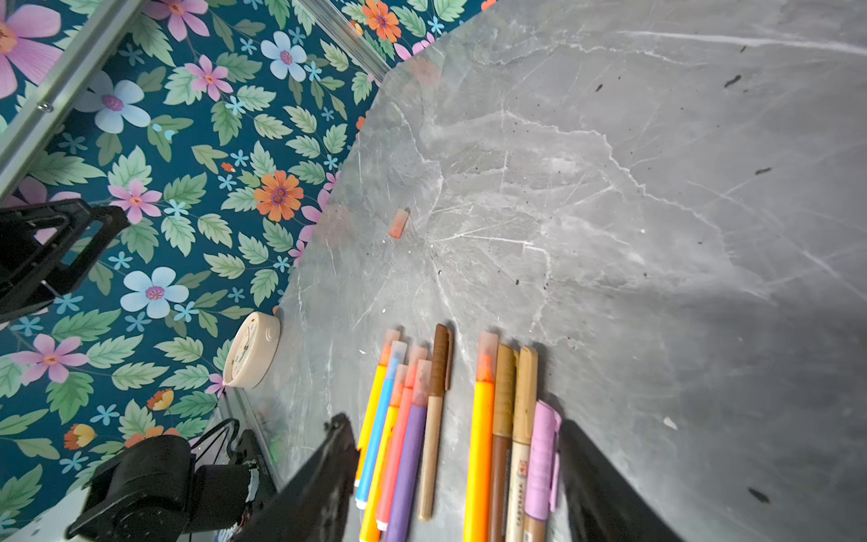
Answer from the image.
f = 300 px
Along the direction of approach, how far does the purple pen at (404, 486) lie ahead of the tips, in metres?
0.079

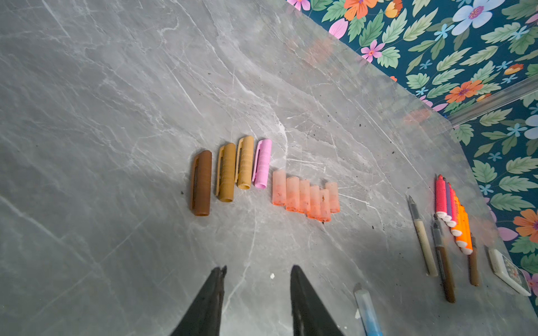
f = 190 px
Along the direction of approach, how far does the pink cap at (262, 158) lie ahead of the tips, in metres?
0.131

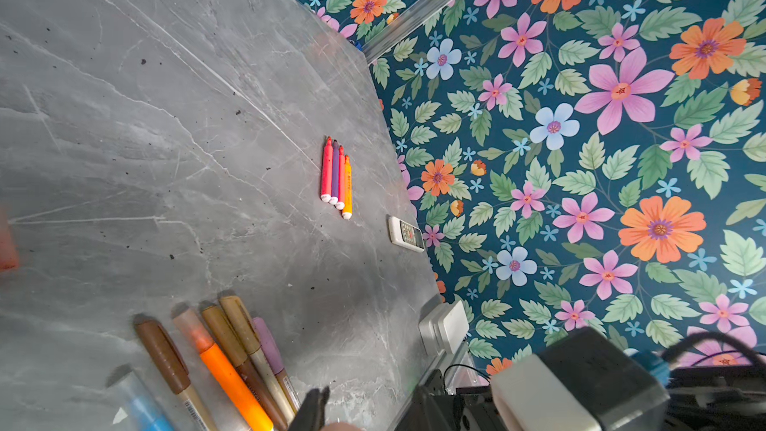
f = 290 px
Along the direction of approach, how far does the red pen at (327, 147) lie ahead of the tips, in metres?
0.430

